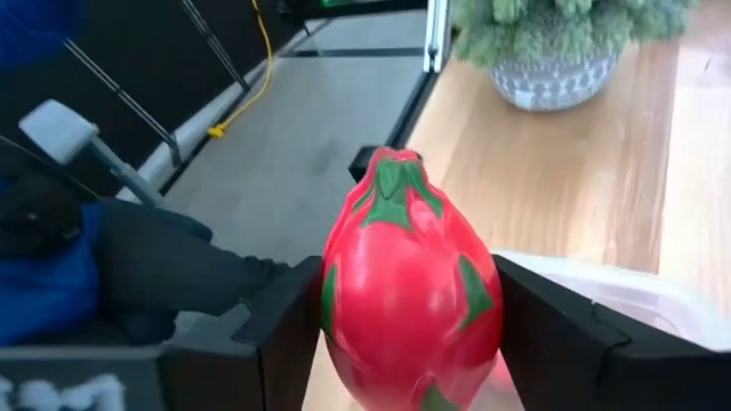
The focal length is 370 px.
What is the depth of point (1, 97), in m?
1.385
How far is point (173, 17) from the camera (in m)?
1.804
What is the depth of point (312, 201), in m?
1.403
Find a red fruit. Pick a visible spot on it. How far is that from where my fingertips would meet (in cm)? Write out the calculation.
Where the fingertips would meet: at (403, 270), depth ≈ 10.9 cm
Red fruit: at (412, 295), depth ≈ 7.8 cm
Forward = object depth - fingertip depth = 7.8 - 10.9 = -3.1 cm
Right of the fingertips ≈ -0.1 cm
Down from the fingertips ≈ 0.0 cm
Straight-line distance = √(forward² + right² + down²) = √((-3.1)² + (-0.1)² + 0.0²) = 3.1 cm
